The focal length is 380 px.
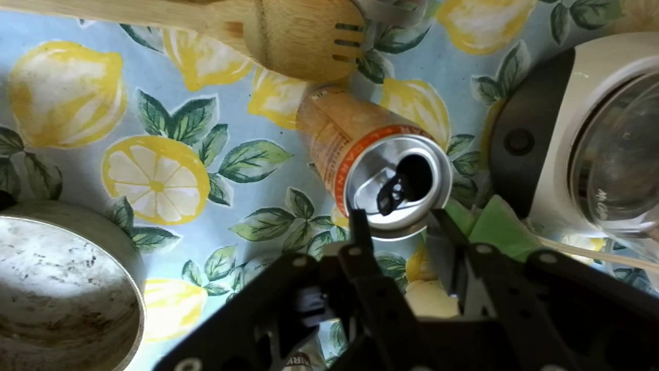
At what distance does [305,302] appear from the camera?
0.116 metres

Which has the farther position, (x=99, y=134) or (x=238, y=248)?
(x=238, y=248)

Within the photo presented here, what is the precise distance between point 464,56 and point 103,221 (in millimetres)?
320

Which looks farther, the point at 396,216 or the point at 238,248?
the point at 238,248

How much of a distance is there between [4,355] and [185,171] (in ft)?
0.697

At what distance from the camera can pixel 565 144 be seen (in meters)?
0.316

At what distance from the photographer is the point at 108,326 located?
1.103 feet

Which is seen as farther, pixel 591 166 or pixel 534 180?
pixel 534 180

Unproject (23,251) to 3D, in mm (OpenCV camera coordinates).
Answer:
(-241, 49, 295)

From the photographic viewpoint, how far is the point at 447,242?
0.464ft

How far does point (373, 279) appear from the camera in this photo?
4.08 inches

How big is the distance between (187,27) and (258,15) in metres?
0.048

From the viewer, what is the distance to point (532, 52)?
1.087 ft

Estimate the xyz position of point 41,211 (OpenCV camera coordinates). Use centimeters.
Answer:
(-19.7, 1.5, 25.7)

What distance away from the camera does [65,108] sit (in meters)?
0.266

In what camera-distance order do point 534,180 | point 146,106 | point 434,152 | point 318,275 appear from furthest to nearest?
1. point 534,180
2. point 146,106
3. point 434,152
4. point 318,275

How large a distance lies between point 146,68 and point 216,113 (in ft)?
0.181

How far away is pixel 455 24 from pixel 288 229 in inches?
8.76

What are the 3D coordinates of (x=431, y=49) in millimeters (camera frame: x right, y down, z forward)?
(81, -114, 309)

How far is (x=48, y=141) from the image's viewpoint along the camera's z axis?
272 millimetres

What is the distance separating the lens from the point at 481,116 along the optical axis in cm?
34.4

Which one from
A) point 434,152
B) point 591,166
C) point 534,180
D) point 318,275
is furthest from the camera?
point 534,180

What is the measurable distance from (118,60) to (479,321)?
27.7 cm
